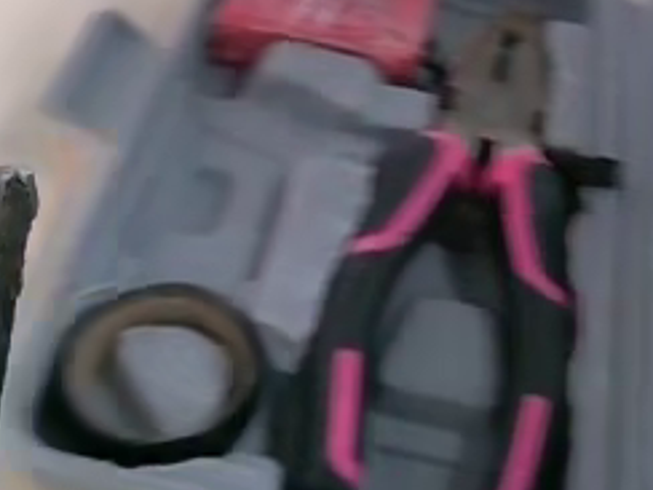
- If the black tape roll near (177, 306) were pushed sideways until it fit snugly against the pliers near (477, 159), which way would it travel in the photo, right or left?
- Right
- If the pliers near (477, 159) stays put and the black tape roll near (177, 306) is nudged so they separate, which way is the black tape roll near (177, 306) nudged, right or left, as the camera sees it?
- Left
